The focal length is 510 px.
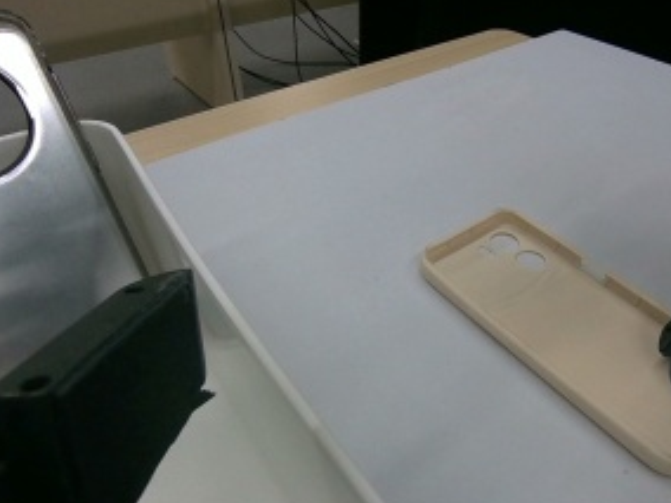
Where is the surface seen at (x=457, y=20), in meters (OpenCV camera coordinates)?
(0.343, -0.650, 1.405)

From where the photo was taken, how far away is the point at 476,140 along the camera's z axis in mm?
409

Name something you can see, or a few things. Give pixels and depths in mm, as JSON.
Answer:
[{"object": "flat beige phone case", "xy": [558, 324], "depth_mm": 261}]

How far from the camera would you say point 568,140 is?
1.325 ft

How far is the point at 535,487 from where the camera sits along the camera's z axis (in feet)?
0.649

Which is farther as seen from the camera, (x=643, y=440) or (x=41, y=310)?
(x=41, y=310)

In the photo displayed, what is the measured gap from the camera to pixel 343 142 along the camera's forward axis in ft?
1.358

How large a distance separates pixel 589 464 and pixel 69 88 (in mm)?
2322

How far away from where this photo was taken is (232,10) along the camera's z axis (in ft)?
5.296

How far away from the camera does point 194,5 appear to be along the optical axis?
1.564 meters

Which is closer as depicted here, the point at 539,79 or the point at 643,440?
the point at 643,440

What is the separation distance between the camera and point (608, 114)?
436mm

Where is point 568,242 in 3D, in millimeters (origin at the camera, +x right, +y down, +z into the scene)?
(147, -6, 309)

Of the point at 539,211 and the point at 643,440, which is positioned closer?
the point at 643,440

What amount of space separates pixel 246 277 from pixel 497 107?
0.290 meters

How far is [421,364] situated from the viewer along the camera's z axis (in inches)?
9.71

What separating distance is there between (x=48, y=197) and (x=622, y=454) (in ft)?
0.882

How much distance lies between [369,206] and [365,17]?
1.323 meters
